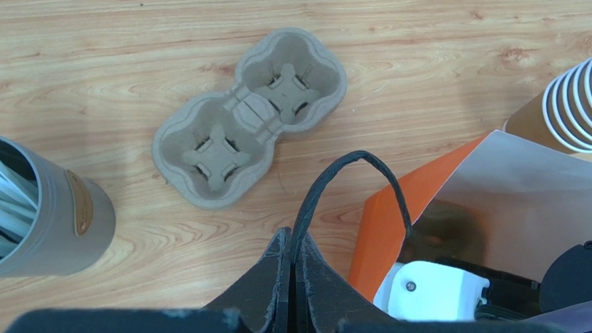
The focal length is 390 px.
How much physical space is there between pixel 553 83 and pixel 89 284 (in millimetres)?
527

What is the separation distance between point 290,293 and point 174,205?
364 mm

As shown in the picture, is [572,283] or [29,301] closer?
[572,283]

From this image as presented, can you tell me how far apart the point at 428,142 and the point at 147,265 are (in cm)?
35.4

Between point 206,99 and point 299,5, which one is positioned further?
point 299,5

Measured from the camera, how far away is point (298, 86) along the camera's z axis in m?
0.453

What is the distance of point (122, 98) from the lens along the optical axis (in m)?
0.452

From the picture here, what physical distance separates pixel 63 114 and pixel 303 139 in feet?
0.893

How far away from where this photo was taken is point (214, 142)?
0.429 m

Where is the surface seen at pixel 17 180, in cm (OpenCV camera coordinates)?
(-22.4, 1.1, 31.2)

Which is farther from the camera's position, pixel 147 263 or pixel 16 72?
pixel 16 72

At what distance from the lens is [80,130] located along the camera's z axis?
438 mm

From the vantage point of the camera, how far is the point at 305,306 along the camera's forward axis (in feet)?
0.255

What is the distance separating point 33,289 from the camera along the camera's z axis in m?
0.393

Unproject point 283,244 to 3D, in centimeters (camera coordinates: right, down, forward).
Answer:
(-0.4, 2.4, 12.1)

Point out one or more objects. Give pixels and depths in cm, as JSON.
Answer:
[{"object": "straw holder", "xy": [67, 236], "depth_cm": 31.4}]

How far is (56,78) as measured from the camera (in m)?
0.449

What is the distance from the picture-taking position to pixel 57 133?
1.424ft
